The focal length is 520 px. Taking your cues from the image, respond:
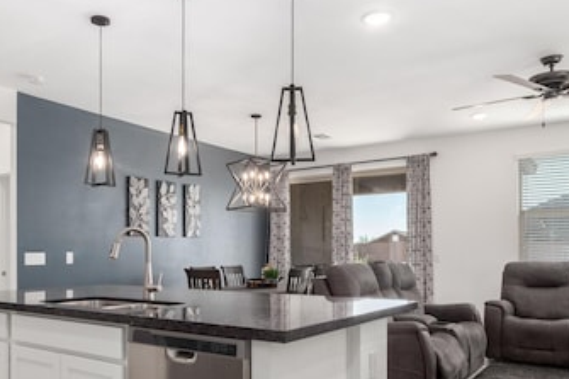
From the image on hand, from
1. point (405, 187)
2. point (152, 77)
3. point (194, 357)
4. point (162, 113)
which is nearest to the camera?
point (194, 357)

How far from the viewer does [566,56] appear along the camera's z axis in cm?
415

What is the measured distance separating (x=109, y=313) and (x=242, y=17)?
207cm

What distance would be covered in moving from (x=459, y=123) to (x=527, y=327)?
2355mm

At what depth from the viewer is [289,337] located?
1.60 m

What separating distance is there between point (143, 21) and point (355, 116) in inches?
117

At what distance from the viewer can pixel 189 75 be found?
4.36m

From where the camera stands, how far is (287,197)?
800 centimetres

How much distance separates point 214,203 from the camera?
277 inches

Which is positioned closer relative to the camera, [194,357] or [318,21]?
[194,357]

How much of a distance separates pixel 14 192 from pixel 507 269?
4.96 meters

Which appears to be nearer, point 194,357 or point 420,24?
point 194,357

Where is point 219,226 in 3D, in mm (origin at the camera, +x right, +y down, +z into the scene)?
(-895, 523, 7061)

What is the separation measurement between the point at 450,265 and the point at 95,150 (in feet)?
15.9

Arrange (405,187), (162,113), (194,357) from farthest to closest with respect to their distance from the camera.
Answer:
(405,187)
(162,113)
(194,357)

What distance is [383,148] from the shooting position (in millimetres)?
7285

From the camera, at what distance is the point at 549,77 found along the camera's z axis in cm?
415

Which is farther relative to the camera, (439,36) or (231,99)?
(231,99)

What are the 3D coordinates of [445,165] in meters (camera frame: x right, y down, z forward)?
(2.02, -0.27, 6.80)

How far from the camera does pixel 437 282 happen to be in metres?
6.70

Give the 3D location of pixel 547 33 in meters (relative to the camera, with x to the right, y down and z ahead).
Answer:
(1.73, -1.02, 3.71)

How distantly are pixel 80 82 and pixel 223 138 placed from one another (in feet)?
8.14

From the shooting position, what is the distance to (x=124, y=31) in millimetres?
3502
